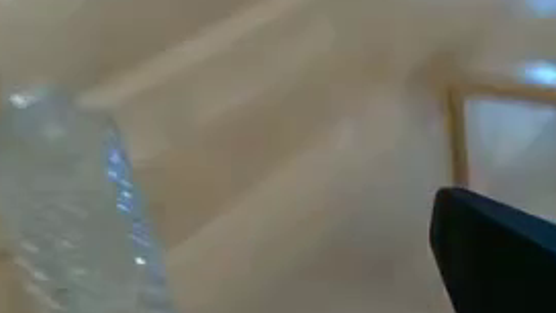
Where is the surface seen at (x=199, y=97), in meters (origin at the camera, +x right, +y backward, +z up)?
(-0.039, -0.318, 0.029)

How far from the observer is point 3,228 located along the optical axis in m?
0.25

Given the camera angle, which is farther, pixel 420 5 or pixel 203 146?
pixel 420 5

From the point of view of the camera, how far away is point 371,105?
17.00 inches

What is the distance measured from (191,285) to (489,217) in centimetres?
26.1

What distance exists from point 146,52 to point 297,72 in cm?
10.7

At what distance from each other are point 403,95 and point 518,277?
0.37 metres

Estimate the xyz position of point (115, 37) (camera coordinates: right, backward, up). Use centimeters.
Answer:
(-6.9, -27.2, 5.0)

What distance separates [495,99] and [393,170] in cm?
14.4

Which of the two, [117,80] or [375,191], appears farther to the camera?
[375,191]

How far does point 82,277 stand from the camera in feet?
0.95

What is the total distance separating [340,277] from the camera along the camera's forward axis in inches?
17.68

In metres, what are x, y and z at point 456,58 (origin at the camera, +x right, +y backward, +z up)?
(0.124, -0.502, 0.071)

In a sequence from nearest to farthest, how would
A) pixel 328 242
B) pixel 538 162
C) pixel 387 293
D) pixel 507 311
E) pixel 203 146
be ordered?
1. pixel 507 311
2. pixel 203 146
3. pixel 328 242
4. pixel 387 293
5. pixel 538 162

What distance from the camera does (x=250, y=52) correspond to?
33.8 centimetres

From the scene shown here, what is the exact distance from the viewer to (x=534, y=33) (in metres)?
0.59

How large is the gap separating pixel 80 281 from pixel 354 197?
206 millimetres

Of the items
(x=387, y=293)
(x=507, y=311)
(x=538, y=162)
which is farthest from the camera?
(x=538, y=162)

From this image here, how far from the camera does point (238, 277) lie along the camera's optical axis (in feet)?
1.22

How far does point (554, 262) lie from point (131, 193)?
0.763 ft

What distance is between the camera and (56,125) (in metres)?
0.26

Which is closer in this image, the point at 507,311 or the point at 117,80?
the point at 507,311

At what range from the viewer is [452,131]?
52.0 cm
